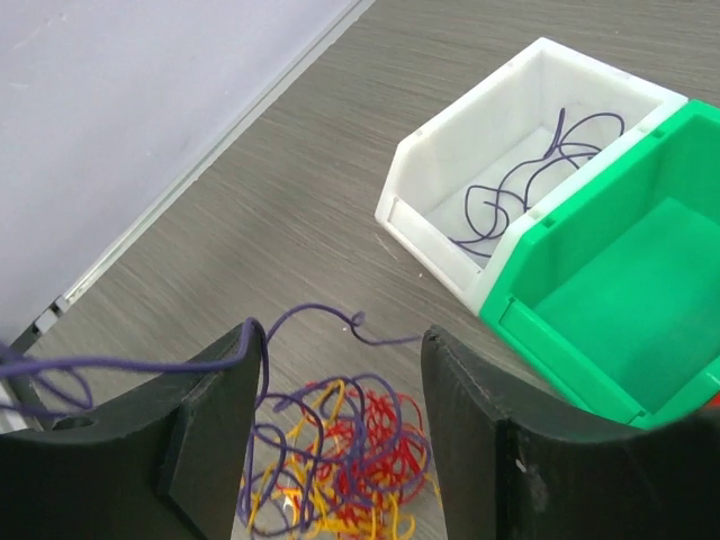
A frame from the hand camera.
<question>Give me the longest visible dimension of the white bin at pixel 491,132. Report lengths in cm.</question>
<answer>18.7 centimeters</answer>
<question>camera to the white bin at pixel 491,132 distance pls
Report lengths in cm.</question>
<answer>38.9 centimeters</answer>
